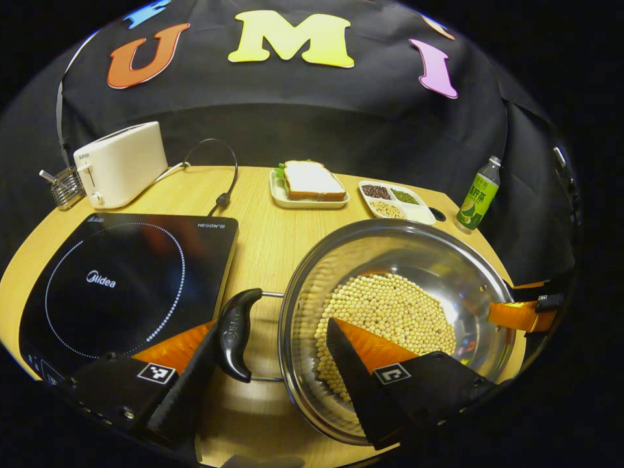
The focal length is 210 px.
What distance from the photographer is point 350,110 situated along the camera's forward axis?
47.9cm

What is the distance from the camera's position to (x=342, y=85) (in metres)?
0.426

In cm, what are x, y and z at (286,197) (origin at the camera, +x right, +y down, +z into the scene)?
(-4.4, -7.4, 36.7)

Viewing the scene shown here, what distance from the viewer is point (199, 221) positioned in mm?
219

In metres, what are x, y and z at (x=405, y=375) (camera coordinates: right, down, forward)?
(0.047, 0.072, 0.067)

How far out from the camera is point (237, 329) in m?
0.116

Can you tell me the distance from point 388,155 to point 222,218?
553 millimetres

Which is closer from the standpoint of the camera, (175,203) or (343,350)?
(343,350)

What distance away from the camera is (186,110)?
1.309ft

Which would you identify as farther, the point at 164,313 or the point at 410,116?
the point at 410,116

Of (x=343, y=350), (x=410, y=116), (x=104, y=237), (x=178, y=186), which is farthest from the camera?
(x=410, y=116)

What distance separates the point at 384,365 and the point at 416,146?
0.671 metres

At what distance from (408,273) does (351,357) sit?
17.7cm

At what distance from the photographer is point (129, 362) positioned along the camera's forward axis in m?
0.051

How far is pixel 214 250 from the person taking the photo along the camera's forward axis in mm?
190

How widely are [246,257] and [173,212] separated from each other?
0.581ft

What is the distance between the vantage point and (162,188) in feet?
1.172

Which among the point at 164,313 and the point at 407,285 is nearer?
the point at 164,313

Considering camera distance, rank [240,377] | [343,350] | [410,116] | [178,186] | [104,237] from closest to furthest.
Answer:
[240,377]
[343,350]
[104,237]
[178,186]
[410,116]

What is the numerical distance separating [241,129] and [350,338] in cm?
57.8

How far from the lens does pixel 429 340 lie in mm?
174

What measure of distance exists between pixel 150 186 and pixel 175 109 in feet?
0.922

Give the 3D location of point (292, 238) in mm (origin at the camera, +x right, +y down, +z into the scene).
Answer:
(-27, 8, 292)
